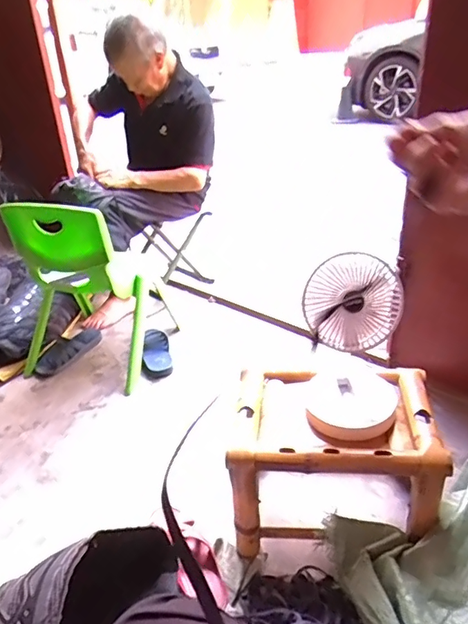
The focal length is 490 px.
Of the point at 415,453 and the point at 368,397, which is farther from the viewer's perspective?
the point at 368,397

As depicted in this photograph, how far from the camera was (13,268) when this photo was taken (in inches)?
79.92

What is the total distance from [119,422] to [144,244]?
1.002 m

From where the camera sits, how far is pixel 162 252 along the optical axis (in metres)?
2.120

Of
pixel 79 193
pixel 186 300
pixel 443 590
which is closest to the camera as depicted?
pixel 443 590

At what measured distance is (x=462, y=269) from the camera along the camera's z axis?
44.52 inches

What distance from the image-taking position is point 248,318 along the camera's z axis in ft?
5.649

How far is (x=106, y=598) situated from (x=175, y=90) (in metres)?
1.494

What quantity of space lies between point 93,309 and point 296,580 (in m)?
1.215

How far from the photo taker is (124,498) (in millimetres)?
1062

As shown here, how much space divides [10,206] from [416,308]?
1121mm

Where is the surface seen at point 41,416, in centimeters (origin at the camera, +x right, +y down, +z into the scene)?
(-52.7, 28.5, 134.3)

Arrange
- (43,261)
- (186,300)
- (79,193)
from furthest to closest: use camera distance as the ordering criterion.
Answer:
(186,300)
(79,193)
(43,261)

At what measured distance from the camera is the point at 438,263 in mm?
1156

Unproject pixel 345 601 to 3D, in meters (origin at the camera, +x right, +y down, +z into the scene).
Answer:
(0.184, 0.480, 0.809)

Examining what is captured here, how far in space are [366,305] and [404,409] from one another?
235 mm

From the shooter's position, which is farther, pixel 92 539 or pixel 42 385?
pixel 42 385

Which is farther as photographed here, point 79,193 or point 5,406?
point 79,193

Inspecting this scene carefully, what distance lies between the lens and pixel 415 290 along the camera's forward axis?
4.268 feet

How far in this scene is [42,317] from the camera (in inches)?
61.66

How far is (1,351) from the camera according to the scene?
1511mm

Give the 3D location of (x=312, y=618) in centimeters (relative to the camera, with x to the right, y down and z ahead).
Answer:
(12.0, 46.8, 74.4)

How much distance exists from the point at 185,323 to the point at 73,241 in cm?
52.1
